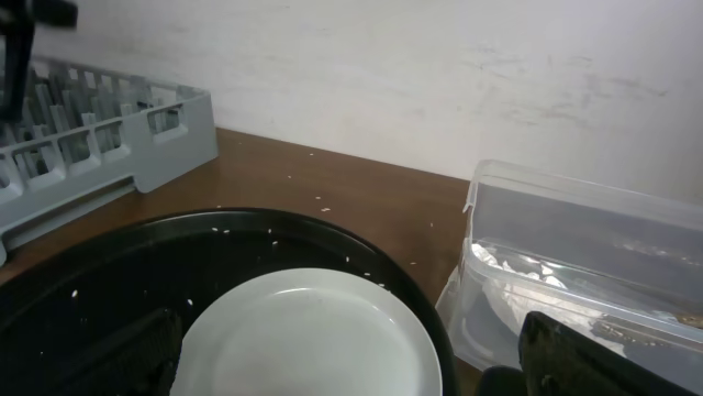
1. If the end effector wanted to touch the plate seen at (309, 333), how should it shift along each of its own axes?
left: 0.033 meters, down: 0.151 meters and forward: 0.146 meters
